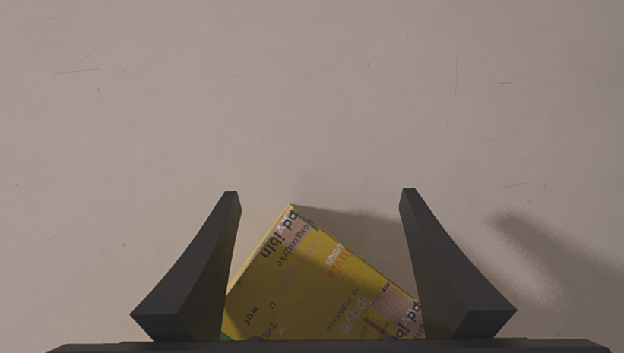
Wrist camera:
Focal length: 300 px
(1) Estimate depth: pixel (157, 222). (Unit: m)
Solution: I'd say 0.174 meters.
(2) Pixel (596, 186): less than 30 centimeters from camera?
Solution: yes
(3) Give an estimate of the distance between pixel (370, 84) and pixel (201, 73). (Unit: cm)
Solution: ~10.7 centimeters
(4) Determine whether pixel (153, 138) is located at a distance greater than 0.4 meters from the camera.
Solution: no
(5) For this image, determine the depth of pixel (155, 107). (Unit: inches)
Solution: About 7.0 inches.
